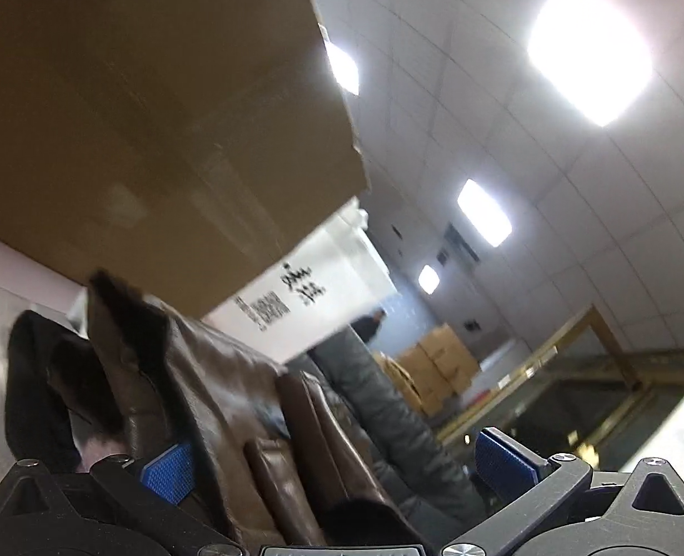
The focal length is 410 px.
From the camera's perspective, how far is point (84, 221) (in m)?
0.255

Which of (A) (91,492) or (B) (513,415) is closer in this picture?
(A) (91,492)

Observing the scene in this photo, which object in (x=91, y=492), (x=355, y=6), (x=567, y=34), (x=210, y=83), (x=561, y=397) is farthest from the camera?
(x=561, y=397)

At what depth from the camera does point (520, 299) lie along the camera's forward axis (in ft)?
13.571

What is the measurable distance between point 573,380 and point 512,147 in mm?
2121

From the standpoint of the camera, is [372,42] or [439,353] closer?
[372,42]

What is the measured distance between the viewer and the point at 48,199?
0.220 meters

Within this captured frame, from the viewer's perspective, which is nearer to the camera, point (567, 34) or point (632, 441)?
point (567, 34)

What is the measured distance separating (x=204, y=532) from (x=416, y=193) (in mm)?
4927

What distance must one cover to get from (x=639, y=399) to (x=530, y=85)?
2255 millimetres

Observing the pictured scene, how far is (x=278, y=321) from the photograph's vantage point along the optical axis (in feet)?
1.964

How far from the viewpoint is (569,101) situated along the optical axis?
197.3cm

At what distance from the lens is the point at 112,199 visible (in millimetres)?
260

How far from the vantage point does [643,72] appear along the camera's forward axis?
4.329 feet

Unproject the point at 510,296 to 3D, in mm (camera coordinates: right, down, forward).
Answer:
(1852, 170, 4325)

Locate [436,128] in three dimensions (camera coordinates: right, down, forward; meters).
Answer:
(0.828, -1.347, 3.485)

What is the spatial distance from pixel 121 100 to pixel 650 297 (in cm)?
305.0

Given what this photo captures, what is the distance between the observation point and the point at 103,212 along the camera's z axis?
0.263m

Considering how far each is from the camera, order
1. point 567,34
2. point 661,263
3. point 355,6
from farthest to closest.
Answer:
point 355,6, point 661,263, point 567,34

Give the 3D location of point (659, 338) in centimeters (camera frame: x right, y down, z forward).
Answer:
(232.2, 35.4, 236.4)

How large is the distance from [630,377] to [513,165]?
1853 mm

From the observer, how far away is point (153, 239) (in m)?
0.318

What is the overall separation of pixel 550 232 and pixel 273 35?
3.222 meters
